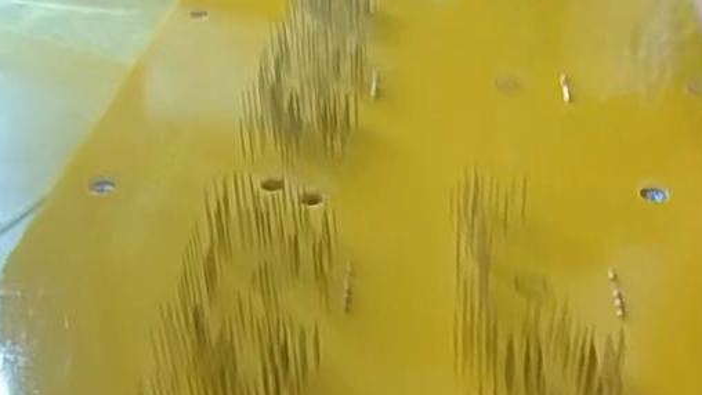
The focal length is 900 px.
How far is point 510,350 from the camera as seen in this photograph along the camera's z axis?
14.8 cm

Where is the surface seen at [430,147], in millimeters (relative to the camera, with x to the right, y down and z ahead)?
(18, -11, 206)

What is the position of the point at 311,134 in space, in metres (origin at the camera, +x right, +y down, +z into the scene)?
(-0.009, -0.014, 0.207)

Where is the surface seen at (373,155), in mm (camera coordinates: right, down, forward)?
(5, -9, 202)

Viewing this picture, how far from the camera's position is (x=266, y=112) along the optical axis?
0.21 m

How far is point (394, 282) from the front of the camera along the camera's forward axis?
0.17 metres

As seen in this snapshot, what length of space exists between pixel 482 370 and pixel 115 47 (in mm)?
248

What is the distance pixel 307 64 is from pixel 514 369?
0.12 m

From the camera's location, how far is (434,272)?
0.17m

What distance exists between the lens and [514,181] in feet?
0.58

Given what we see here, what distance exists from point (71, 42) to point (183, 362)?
0.24 meters

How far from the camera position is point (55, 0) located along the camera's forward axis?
0.38 metres

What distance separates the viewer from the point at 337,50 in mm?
241

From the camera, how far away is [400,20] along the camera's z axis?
0.27 meters

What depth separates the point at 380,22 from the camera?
26.6cm
